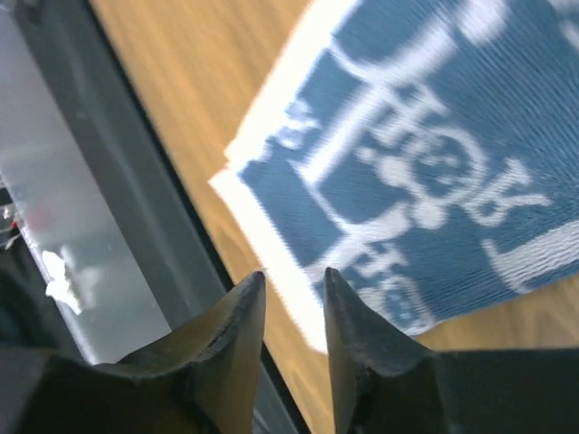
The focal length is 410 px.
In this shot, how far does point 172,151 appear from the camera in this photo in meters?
0.287

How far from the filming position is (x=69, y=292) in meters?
0.613

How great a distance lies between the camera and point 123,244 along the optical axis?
1.339ft

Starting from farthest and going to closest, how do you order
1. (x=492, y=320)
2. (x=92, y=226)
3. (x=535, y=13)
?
(x=92, y=226)
(x=492, y=320)
(x=535, y=13)

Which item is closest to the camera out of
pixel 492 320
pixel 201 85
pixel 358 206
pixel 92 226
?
pixel 492 320

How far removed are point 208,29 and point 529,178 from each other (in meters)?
0.172

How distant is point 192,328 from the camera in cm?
9.3

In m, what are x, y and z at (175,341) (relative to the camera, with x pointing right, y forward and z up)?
(-0.023, 0.085, -0.026)

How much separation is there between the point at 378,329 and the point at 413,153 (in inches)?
3.46

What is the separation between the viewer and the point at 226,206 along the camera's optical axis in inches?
10.29

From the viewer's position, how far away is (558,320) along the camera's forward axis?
0.137m

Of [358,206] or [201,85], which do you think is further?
[201,85]

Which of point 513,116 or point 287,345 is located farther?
point 287,345

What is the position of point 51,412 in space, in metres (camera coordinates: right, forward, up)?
(-0.019, 0.033, -0.016)

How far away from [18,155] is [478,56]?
628mm

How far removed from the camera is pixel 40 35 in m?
0.379

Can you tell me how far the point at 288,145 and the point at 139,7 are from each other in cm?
14.0

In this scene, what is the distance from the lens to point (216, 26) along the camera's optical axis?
213 mm

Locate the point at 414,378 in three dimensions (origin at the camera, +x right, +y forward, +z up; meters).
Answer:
(0.011, 0.036, -0.015)

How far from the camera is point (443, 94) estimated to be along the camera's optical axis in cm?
14.0

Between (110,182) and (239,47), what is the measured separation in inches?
8.88

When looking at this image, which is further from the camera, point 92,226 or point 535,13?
point 92,226

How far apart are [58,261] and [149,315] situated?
27.6 centimetres
